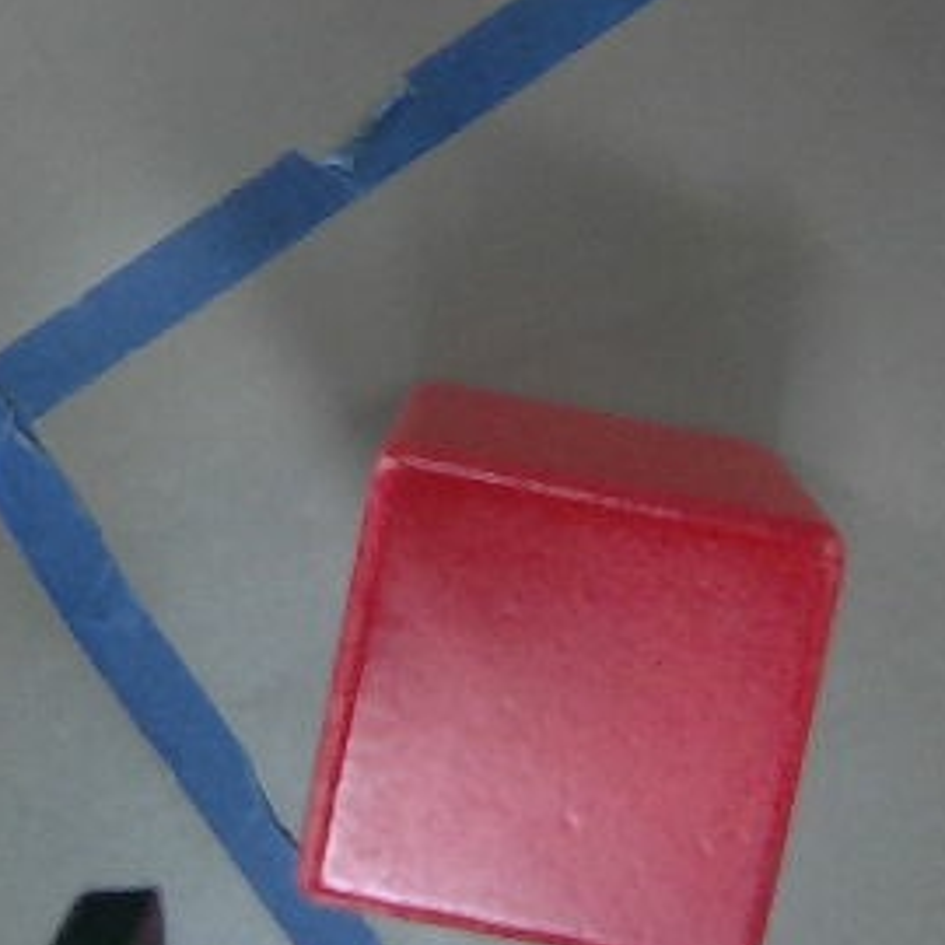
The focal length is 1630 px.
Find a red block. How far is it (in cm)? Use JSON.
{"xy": [586, 628], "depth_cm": 16.6}
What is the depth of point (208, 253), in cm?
20.9
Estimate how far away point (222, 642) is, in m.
0.215
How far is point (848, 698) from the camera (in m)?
0.216
